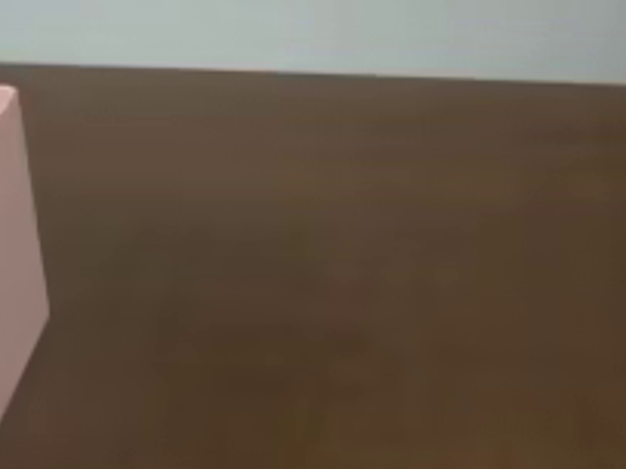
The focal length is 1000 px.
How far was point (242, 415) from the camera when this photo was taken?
14.29 inches

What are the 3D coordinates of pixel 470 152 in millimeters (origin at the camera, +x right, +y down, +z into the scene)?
(83, -44, 535)

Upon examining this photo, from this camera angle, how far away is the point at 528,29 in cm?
60.9

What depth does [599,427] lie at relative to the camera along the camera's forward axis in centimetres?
36.0

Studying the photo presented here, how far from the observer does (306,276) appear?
43.5 cm

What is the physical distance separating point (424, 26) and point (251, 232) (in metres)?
0.22

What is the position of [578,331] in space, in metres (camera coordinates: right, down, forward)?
(0.105, 0.038, 0.406)

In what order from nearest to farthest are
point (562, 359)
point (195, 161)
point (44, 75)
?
point (562, 359)
point (195, 161)
point (44, 75)

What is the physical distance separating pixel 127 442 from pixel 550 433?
147 mm

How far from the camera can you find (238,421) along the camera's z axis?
36.0 cm

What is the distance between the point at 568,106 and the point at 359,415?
293mm

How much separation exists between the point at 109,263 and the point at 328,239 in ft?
0.33

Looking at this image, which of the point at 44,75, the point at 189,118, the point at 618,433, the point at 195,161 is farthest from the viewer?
the point at 44,75

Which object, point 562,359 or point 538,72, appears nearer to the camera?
point 562,359

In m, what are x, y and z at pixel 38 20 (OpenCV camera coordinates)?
(-0.175, -0.137, 0.625)

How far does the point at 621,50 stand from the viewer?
0.61 m

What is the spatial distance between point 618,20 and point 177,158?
0.28m

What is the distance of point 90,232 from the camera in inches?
18.21

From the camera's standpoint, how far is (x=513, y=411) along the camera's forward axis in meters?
0.36

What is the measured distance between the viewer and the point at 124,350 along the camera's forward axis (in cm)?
39.2

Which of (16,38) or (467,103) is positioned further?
(16,38)

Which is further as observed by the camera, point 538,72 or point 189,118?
point 538,72

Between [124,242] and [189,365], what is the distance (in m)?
0.10
